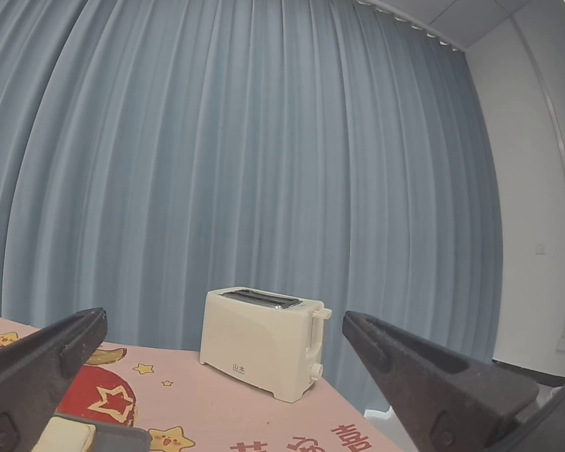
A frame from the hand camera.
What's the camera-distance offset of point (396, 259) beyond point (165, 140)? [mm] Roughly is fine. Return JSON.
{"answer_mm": 399}
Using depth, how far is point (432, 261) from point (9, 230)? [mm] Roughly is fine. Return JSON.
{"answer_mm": 2309}
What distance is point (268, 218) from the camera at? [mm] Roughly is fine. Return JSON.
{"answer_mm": 1184}
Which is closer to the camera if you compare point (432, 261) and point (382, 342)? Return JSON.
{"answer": "point (382, 342)"}
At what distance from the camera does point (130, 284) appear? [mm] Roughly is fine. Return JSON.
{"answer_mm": 977}
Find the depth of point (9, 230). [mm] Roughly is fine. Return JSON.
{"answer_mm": 740}
